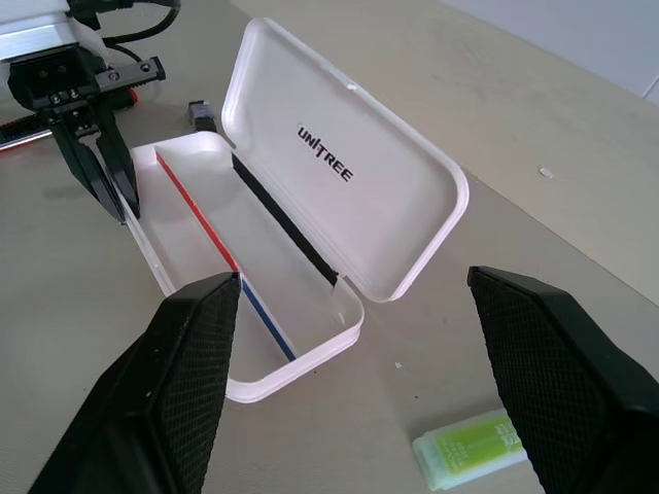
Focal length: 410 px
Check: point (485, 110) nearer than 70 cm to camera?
Yes.
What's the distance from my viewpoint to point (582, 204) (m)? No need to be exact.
The depth is 0.34 m.
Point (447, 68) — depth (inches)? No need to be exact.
Approximately 19 in.
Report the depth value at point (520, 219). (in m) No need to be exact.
It's roughly 0.32 m from the lens.
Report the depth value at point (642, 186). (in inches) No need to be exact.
It's about 14 in away.
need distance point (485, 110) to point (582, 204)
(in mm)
It's about 149 mm.
